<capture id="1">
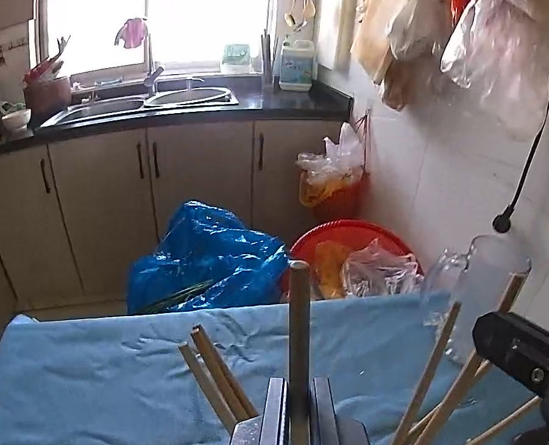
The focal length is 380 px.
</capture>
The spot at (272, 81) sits 164.8 cm from the camera.
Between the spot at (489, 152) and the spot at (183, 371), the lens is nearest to the spot at (183, 371).
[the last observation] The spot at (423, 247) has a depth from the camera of 88.6 cm.
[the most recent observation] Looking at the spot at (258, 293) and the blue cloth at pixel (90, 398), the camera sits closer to the blue cloth at pixel (90, 398).
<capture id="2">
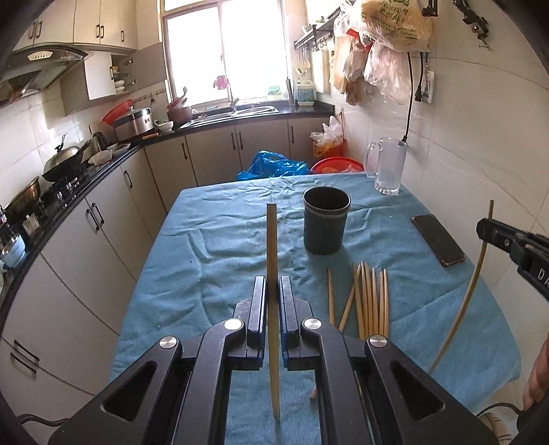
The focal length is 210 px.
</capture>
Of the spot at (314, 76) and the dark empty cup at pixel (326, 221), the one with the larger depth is the spot at (314, 76).
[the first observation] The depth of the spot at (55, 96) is 136.3 cm.
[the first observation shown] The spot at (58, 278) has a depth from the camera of 138.1 cm.
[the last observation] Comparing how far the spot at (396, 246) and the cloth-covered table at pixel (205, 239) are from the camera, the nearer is the spot at (396, 246).
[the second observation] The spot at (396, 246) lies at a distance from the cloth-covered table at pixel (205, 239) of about 40.1 cm.
